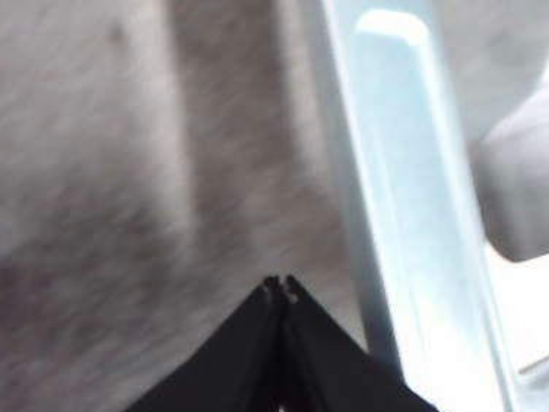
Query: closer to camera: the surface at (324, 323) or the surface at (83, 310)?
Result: The surface at (324, 323)
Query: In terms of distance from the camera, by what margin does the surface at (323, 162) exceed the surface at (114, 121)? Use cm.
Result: Approximately 4.1 cm
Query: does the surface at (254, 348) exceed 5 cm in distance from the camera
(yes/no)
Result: Yes
